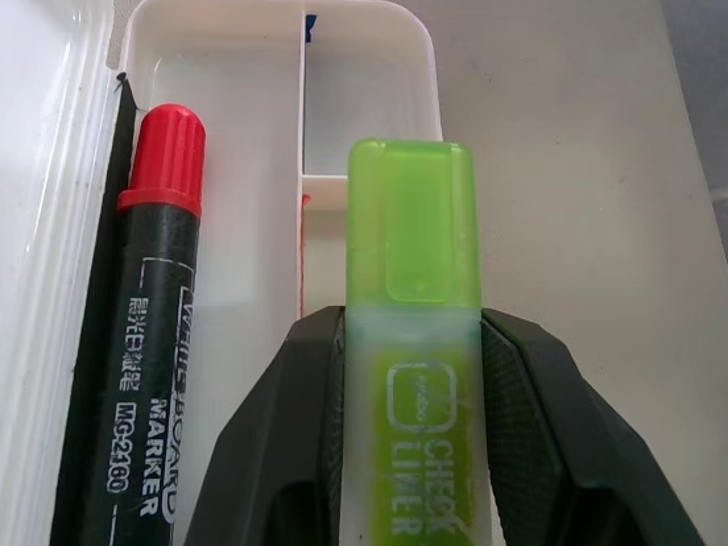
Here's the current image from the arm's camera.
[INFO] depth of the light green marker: 8.8 cm
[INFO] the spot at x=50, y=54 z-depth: 12.2 cm
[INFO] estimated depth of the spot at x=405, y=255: 9.7 cm
